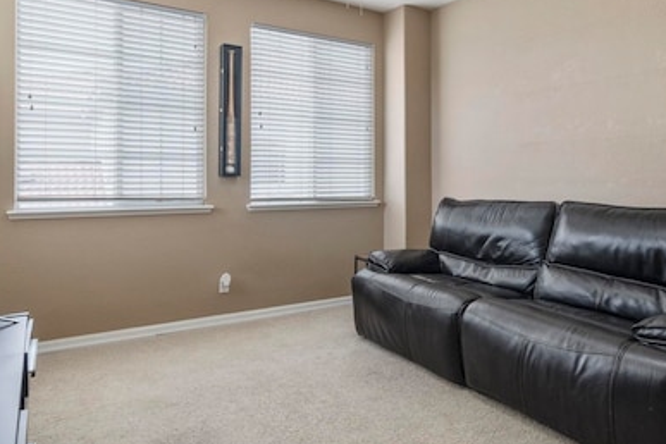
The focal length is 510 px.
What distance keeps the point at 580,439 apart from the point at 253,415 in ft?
4.89

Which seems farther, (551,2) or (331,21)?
(331,21)

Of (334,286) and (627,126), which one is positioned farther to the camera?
(334,286)

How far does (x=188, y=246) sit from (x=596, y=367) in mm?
2950

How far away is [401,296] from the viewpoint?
3.09 m

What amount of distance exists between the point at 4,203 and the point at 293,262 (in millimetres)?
2008

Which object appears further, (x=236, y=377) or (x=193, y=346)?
(x=193, y=346)

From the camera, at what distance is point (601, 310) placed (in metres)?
2.54

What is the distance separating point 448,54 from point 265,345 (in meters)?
2.87

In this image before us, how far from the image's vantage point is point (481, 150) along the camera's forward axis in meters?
4.13

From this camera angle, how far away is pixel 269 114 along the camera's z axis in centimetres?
425

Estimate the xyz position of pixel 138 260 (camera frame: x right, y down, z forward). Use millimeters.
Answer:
(-1345, 255, 3839)

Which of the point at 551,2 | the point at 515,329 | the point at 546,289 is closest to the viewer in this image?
the point at 515,329

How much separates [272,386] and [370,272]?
97 cm

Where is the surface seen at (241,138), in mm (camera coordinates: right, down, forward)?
(-703, -673, 4116)

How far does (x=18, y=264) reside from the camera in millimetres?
3513

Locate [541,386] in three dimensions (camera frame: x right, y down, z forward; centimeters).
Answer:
(91, 71, 219)

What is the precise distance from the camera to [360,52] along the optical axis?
4644 mm

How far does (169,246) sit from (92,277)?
52cm

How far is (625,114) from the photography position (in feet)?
9.82

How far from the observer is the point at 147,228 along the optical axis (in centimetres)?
385

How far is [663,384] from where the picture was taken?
5.67ft

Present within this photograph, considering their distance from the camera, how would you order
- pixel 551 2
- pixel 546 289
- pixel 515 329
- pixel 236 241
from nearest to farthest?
pixel 515 329
pixel 546 289
pixel 551 2
pixel 236 241
